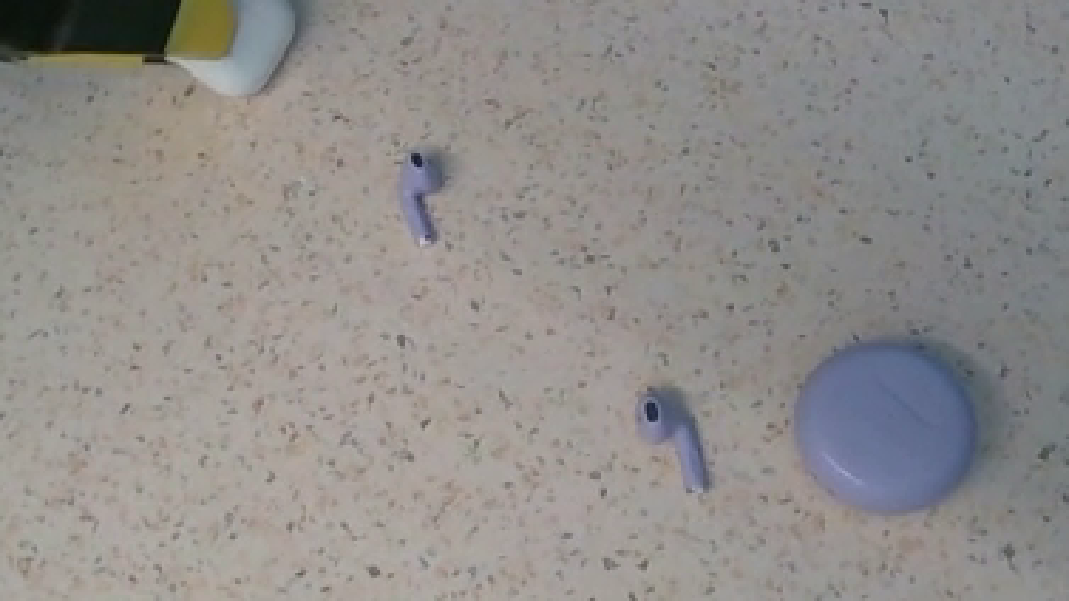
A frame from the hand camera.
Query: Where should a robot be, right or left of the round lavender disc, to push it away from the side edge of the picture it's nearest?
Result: Right
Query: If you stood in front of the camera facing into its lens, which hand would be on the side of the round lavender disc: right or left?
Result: Left
